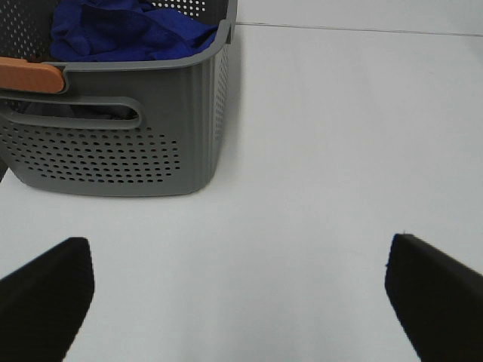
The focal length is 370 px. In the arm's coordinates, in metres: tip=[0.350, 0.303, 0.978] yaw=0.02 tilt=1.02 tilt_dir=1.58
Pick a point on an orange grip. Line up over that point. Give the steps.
Orange grip: pixel (30, 78)
Going straight down, the gripper lands: below the image
Offset right in the image ≈ -0.154 m
Offset up in the image ≈ 0.175 m
Image right, in the arm's axes = (cos(yaw), sin(yaw)) = (cos(0.02), sin(0.02)) = (1.000, 0.020)
Image up, in the arm's axes = (-sin(yaw), cos(yaw)) = (-0.020, 1.000)
Move = offset right × image right + offset up × image up = -0.154 × (1.000, 0.020) + 0.175 × (-0.020, 1.000) = (-0.158, 0.172) m
Target = tip + move = (0.350, 0.303) + (-0.158, 0.172) = (0.192, 0.475) m
Length of the move = √((-0.158)² + 0.172²) = 0.234 m
Already lined up (within 0.02 m)? 0.234 ≥ 0.02, so no
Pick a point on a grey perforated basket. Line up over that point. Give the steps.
Grey perforated basket: pixel (114, 151)
Going straight down, the gripper lands: below the image
Offset right in the image ≈ -0.114 m
Offset up in the image ≈ 0.182 m
Image right, in the arm's axes = (cos(yaw), sin(yaw)) = (cos(0.02), sin(0.02)) = (1.000, 0.020)
Image up, in the arm's axes = (-sin(yaw), cos(yaw)) = (-0.020, 1.000)
Move = offset right × image right + offset up × image up = -0.114 × (1.000, 0.020) + 0.182 × (-0.020, 1.000) = (-0.118, 0.180) m
Target = tip + move = (0.350, 0.303) + (-0.118, 0.180) = (0.232, 0.483) m
Length of the move = √((-0.118)² + 0.180²) = 0.215 m
Already lined up (within 0.02 m)? 0.215 ≥ 0.02, so no
